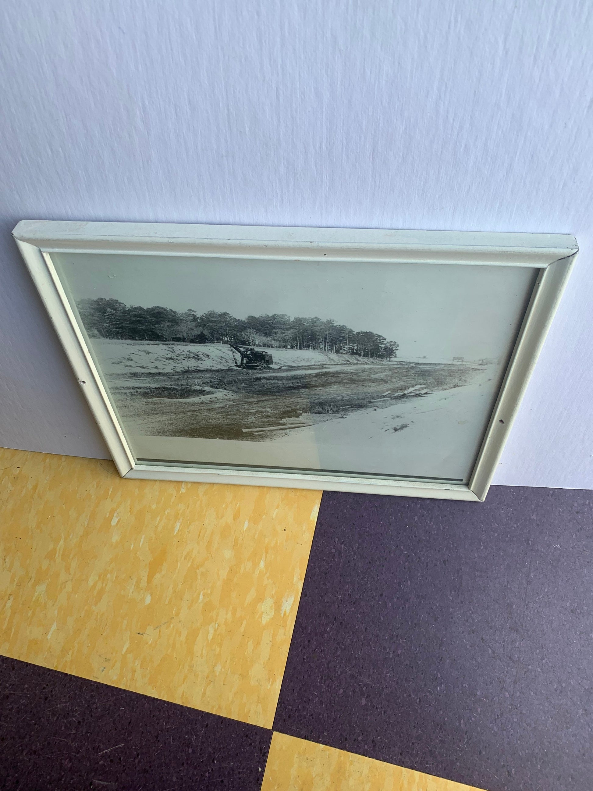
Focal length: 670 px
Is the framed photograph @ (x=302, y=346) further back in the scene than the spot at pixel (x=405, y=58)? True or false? True.
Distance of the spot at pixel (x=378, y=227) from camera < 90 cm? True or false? True.
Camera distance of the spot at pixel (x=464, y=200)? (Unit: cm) That's 39.5 cm.
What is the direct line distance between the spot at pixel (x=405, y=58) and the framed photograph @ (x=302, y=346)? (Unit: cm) Looks like 19.1 cm.
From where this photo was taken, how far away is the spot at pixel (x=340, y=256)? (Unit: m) Looks like 0.422 m.
